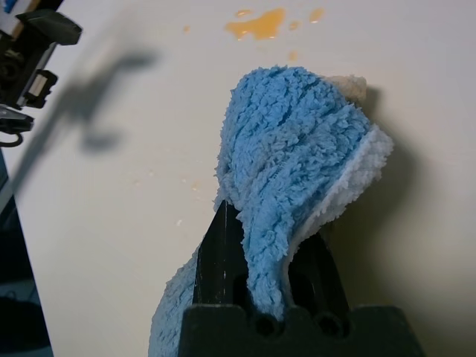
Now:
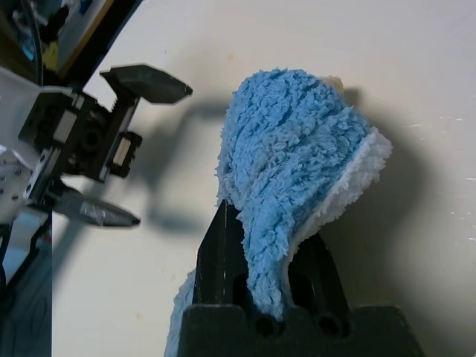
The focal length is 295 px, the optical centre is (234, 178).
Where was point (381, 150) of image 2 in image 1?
on the gripper
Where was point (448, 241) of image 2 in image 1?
[237, 61]
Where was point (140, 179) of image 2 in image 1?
[76, 118]
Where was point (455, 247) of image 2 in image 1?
[239, 62]
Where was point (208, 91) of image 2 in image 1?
[121, 42]
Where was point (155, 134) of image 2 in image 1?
[85, 84]
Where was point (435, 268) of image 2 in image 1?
[231, 75]
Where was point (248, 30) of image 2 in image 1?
out of view
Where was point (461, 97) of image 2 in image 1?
out of view
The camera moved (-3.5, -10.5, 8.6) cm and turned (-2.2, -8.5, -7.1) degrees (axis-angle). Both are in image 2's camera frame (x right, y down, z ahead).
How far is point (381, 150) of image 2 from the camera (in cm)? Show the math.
In image 1: it moves with the camera, so can't triangulate
Depth ≈ 8.0 cm
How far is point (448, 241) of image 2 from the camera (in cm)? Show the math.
In image 1: (237, 61)
Lens distortion: small
Without the rotation = (237, 61) rotated by (2.2, 8.5, 7.1) degrees = (297, 50)
Disparity in y = 50 − 241 = -191 px
Pixels from centre = 50 − 178 = -128 px
Depth = (focal length × move down − pixels from centre × move ahead) / disparity = (295 × (-10.5) − (-128) × 8.6) / (-191) = (-3097.5 − (-1100.8)) / (-191) = -1996.7 / (-191) = 10.5 cm
